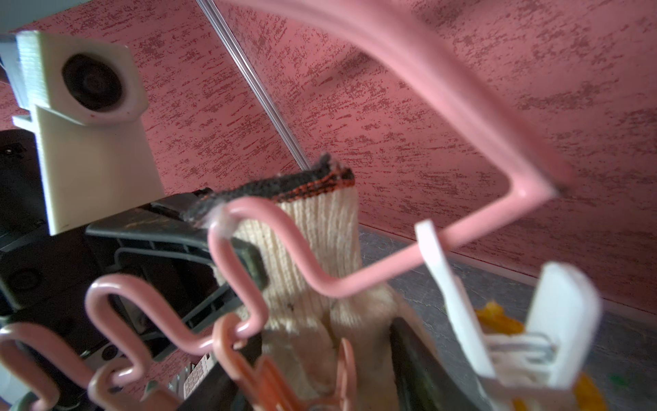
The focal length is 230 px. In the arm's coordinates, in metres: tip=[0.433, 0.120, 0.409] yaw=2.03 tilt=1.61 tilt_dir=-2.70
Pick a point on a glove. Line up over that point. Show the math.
Glove: pixel (320, 227)
Spot straight below the gripper: (326, 332)
Gap right in the picture ~ 0.021 m, after correcting for the viewing angle (in raw pixels, the point is left of the landing spot)
Gap up in the picture ~ 0.001 m
Picture right, in the arm's axes = (cos(yaw), sin(yaw)) = (cos(2.03), sin(2.03)) = (-0.443, 0.896)
Picture up, in the arm's axes = (-sin(yaw), cos(yaw)) = (-0.896, -0.443)
Move = gap right * picture right + gap up * picture up = 0.021 * (-0.443, 0.896) + 0.001 * (-0.896, -0.443) = (-0.010, 0.018) m
New position = tip + move = (0.433, 0.120) + (-0.010, 0.018) = (0.423, 0.138) m
Distance to move = sqrt((-0.010)**2 + 0.018**2) = 0.021 m
Lined up before the move (within 0.02 m)? 0.021 >= 0.02, so no
